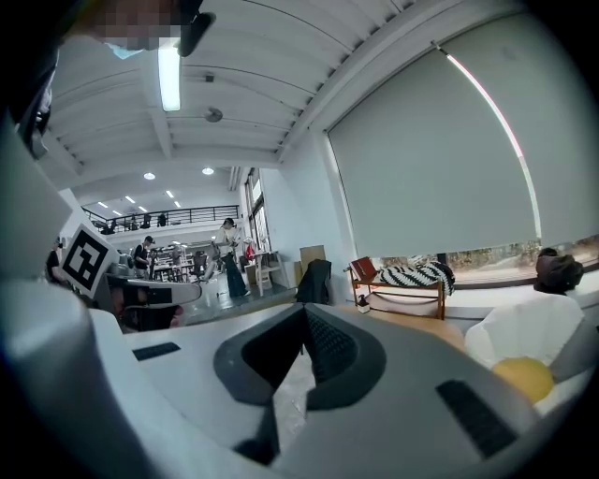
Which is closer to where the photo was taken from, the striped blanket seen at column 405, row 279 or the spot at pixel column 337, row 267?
striped blanket seen at column 405, row 279
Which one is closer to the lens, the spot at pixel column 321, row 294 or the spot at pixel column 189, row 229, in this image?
spot at pixel column 321, row 294
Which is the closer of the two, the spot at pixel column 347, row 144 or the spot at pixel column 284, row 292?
spot at pixel column 347, row 144
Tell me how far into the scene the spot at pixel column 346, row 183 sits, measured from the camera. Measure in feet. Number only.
5.5
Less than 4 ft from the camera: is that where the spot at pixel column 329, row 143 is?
no
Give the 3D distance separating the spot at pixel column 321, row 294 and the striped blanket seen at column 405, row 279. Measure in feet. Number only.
2.5
